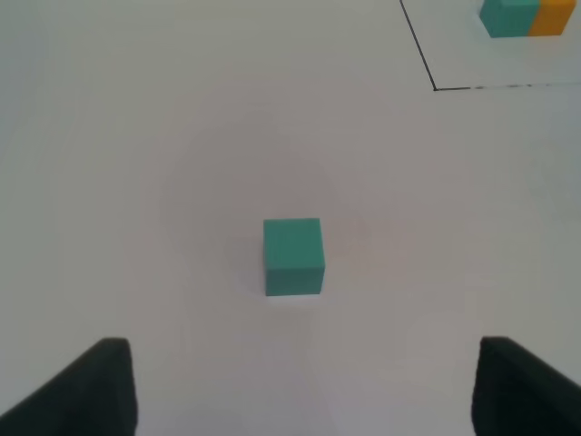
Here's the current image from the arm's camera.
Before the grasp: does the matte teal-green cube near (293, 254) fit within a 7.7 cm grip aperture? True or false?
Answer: true
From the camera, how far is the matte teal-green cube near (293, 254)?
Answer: About 33.2 cm.
